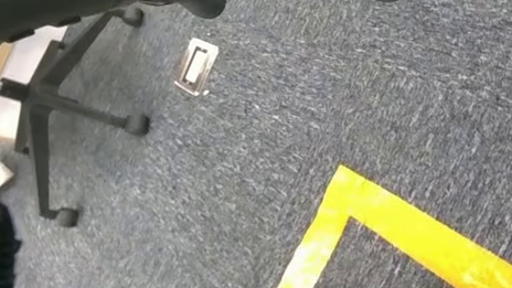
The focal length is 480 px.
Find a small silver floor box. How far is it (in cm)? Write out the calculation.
Pixel: (196, 65)
Edge pixels: (187, 91), (205, 41)
Size in pixels = √((205 − 187)² + (91 − 41)²) = 53 px
Actual size ≈ 9.8 cm
Depth = focal length × actual size / size in pixels = 480 × 9.8 / 53 = 88.8 cm
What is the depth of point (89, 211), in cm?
105.6
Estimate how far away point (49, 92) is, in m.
1.064
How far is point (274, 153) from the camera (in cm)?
72.1
